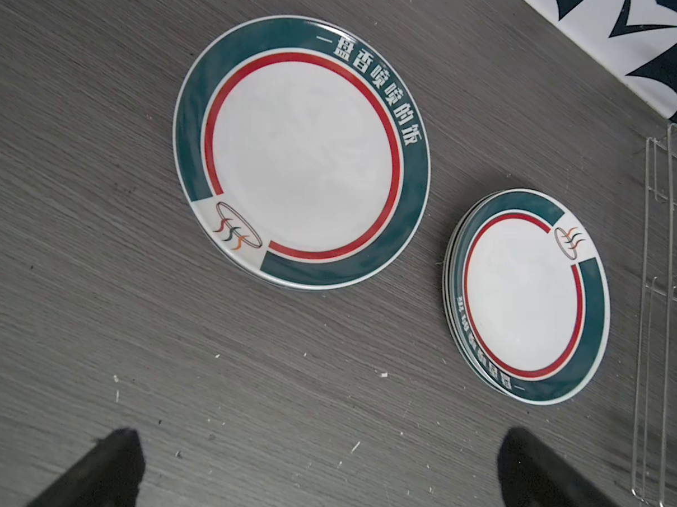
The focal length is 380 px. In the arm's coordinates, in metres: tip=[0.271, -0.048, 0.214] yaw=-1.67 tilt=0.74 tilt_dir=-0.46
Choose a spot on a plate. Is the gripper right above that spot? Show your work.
Plate: at (299, 128)
Spot straight below the gripper: (227, 371)
Offset right in the image ≈ 0.046 m
Offset up in the image ≈ 0.176 m
Image right, in the arm's axes = (cos(yaw), sin(yaw)) = (cos(-1.67), sin(-1.67)) = (-0.099, -0.995)
Image up, in the arm's axes = (-sin(yaw), cos(yaw)) = (0.995, -0.099)
Move = offset right · image right + offset up · image up = 0.046 · (-0.099, -0.995) + 0.176 · (0.995, -0.099) = (0.171, -0.063) m
Target = tip + move = (0.271, -0.048) + (0.171, -0.063) = (0.442, -0.111) m
Length of the move = √(0.171² + (-0.063)²) = 0.182 m
Lined up (within 0.02 m)? 0.182 ≥ 0.02, so no
